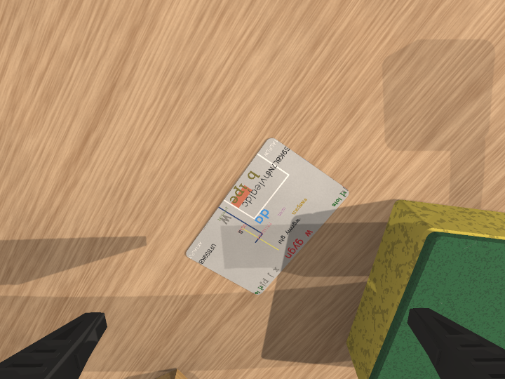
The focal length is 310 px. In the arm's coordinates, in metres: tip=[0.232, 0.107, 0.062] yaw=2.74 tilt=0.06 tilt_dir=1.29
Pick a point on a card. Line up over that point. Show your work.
Card: pixel (266, 217)
Where the gripper would land: (253, 210)
Gap right in the image ≈ 0.006 m
Gap up in the image ≈ -0.005 m
Image right, in the arm's axes = (cos(yaw), sin(yaw)) = (cos(2.74), sin(2.74)) = (-0.920, 0.391)
Image up, in the arm's axes = (-sin(yaw), cos(yaw)) = (-0.391, -0.920)
Move = gap right × image right + gap up × image up = 0.006 × (-0.920, 0.391) + (-0.005) × (-0.391, -0.920) = (-0.004, 0.007) m
Goal = tip + move = (0.232, 0.107) + (-0.004, 0.007) = (0.228, 0.114) m
Length of the move = √((-0.004)² + 0.007²) = 0.008 m
Already lined up (within 0.02 m)? 0.008 < 0.02, so yes
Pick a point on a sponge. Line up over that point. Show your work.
Sponge: pixel (434, 276)
Where the gripper would land: (253, 210)
Gap right in the image ≈ 0.080 m
Gap up in the image ≈ -0.015 m
Image right, in the arm's axes = (cos(yaw), sin(yaw)) = (cos(2.74), sin(2.74)) = (-0.920, 0.391)
Image up, in the arm's axes = (-sin(yaw), cos(yaw)) = (-0.391, -0.920)
Move = gap right × image right + gap up × image up = 0.080 × (-0.920, 0.391) + (-0.015) × (-0.391, -0.920) = (-0.068, 0.045) m
Goal = tip + move = (0.232, 0.107) + (-0.068, 0.045) = (0.164, 0.152) m
Length of the move = √((-0.068)² + 0.045²) = 0.082 m
Already lined up (within 0.02 m)? 0.082 ≥ 0.02, so no
